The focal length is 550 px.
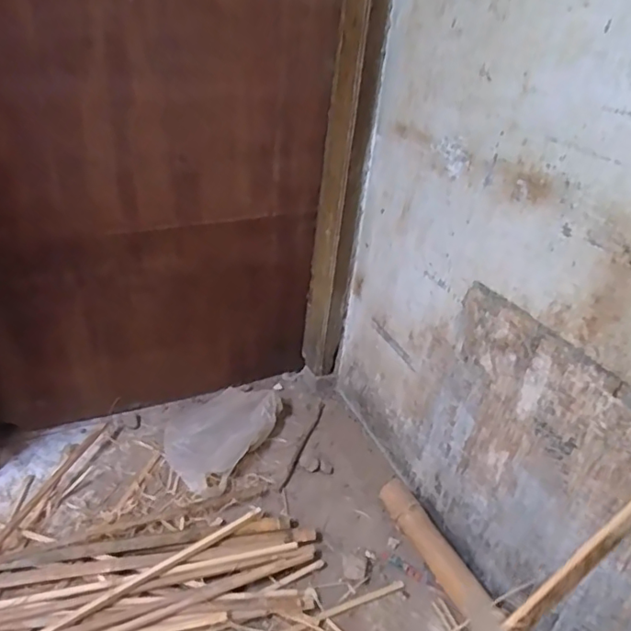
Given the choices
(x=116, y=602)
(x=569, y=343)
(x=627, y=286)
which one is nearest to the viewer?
(x=627, y=286)

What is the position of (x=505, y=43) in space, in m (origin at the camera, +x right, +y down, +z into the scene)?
(0.296, -0.423, 0.853)

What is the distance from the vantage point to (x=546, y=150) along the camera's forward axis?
0.814 meters

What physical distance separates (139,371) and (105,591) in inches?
21.67

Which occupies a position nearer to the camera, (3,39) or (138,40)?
(3,39)

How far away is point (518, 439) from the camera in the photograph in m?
0.959

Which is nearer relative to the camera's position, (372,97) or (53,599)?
(53,599)

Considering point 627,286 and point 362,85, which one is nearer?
point 627,286

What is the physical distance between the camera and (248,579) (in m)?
1.066

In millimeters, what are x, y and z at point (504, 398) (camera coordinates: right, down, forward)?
(337, 147, 980)

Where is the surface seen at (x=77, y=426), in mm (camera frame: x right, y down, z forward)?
(-614, 287, 1415)

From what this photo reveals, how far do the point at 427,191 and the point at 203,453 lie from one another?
30.88 inches

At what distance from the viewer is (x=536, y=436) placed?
91.6 centimetres

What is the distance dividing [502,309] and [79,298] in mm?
923

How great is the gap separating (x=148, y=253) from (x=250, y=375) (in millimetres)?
498

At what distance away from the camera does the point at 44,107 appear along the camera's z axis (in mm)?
1000

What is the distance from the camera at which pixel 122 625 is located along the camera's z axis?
0.972 meters

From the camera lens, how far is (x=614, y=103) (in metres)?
0.708

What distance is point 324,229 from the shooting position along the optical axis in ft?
4.443

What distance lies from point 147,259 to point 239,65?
470 mm

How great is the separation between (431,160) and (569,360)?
0.457 meters

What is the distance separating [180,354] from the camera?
4.806 ft

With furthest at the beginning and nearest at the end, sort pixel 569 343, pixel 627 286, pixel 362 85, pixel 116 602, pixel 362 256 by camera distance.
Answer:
pixel 362 256 → pixel 362 85 → pixel 116 602 → pixel 569 343 → pixel 627 286
